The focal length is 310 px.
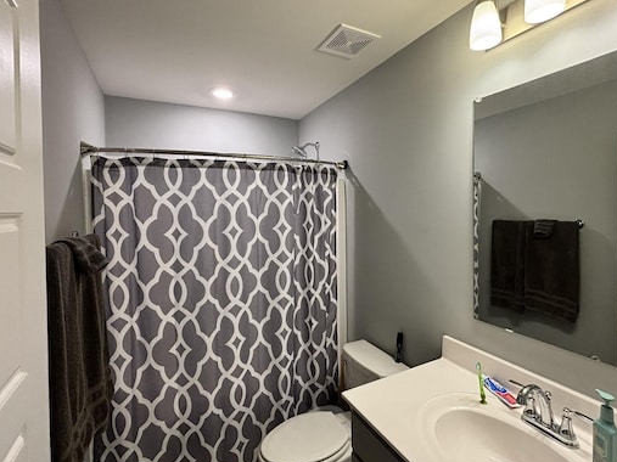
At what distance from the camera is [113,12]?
4.24 ft

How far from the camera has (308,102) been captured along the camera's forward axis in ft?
7.48

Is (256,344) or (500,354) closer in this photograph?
(500,354)

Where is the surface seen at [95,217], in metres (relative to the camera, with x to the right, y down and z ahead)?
(-0.99, -0.07, 1.51)

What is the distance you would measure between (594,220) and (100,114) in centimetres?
262

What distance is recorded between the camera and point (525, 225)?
40.8 inches

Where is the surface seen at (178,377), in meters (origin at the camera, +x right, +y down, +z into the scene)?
(-0.66, 0.75, 1.69)

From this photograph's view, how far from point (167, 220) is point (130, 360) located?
691mm

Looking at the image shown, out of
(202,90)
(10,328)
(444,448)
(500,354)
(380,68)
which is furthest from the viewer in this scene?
(202,90)

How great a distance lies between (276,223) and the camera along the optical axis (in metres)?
1.85

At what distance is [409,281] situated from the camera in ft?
5.08

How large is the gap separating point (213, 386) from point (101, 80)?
1.95 m

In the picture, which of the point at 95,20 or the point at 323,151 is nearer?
the point at 95,20

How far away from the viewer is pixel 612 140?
31.2 inches

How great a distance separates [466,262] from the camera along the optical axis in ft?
4.08

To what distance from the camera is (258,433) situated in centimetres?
187

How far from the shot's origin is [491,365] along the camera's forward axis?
115 centimetres

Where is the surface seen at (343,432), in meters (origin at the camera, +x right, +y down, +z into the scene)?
(0.18, 0.97, 1.55)

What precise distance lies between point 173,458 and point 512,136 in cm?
218

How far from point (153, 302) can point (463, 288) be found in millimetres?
1463

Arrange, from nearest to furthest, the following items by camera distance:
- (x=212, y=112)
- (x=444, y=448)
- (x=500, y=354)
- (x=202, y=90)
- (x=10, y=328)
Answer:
(x=10, y=328), (x=444, y=448), (x=500, y=354), (x=202, y=90), (x=212, y=112)

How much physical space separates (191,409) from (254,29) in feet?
6.30

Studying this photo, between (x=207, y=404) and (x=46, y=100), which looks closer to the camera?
(x=46, y=100)
